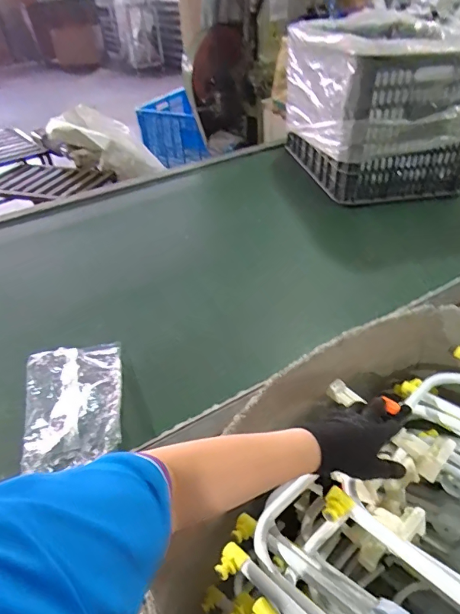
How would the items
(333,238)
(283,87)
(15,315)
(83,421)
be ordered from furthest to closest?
(283,87)
(333,238)
(15,315)
(83,421)

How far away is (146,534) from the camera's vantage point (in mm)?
312

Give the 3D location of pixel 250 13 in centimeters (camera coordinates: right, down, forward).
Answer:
(8.8, -126.4, 197.3)

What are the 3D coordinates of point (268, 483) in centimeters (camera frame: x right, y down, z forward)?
(3.9, 17.9, 43.1)

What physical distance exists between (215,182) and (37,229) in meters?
0.60

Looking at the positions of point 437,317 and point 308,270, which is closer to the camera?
point 437,317

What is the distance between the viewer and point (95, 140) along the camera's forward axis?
6.839 ft

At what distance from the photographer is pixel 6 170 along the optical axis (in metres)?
2.19

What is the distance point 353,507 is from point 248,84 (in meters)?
2.04

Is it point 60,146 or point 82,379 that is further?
point 60,146

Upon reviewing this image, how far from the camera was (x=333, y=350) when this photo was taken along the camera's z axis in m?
0.71

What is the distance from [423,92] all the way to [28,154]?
6.171ft

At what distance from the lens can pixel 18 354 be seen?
111.4cm

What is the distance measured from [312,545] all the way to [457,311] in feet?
1.52

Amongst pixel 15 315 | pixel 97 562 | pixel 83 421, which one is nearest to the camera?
pixel 97 562

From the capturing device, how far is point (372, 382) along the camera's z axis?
2.786ft

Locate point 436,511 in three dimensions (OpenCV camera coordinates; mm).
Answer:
(360, 357, 734)

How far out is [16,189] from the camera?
7.073 ft

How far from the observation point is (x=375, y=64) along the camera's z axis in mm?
1087

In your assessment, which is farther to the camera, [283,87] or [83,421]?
[283,87]

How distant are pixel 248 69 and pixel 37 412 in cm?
198.8

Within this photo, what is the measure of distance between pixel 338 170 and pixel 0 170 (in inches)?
67.63

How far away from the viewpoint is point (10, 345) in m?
1.11
